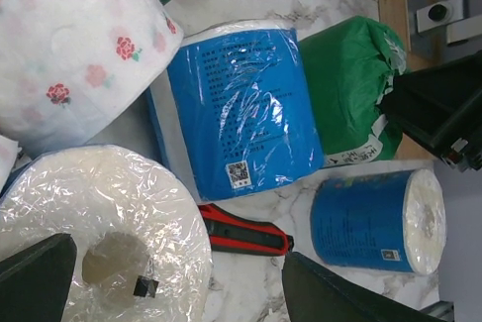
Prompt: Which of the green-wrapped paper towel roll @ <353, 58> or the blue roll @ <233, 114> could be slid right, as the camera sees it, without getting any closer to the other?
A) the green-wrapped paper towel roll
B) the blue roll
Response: A) the green-wrapped paper towel roll

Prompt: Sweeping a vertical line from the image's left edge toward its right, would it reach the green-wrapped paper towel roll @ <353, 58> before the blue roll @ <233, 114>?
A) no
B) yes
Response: A) no

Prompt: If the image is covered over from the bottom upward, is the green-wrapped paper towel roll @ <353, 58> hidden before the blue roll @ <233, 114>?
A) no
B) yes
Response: A) no

